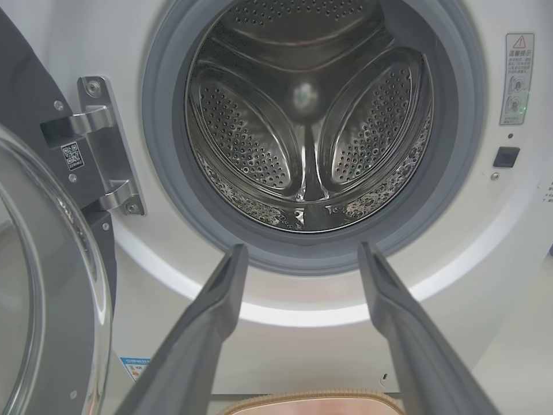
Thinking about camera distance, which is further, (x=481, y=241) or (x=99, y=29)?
(x=481, y=241)

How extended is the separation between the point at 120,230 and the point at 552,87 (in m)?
0.409

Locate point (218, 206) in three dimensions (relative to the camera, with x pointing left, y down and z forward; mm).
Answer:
(65, -1, 328)

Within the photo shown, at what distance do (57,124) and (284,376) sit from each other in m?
0.426

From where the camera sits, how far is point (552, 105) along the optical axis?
0.685 ft

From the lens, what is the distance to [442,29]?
186 mm

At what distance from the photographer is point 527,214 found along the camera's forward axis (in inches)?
10.54

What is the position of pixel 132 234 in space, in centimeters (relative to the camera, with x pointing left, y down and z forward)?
(14.8, 2.8, 30.2)

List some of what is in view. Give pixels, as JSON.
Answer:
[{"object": "drum", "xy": [309, 115]}]

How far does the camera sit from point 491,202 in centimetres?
26.4

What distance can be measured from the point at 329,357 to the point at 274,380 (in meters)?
0.100

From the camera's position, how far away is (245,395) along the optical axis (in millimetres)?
473

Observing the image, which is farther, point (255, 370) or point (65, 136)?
point (255, 370)

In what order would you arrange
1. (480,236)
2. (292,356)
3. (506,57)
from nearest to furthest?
(506,57)
(480,236)
(292,356)

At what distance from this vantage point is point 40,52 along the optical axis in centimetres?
21.0

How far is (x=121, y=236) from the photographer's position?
29.9 cm

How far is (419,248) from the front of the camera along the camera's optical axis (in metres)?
0.309

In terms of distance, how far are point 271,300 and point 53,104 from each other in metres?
0.289
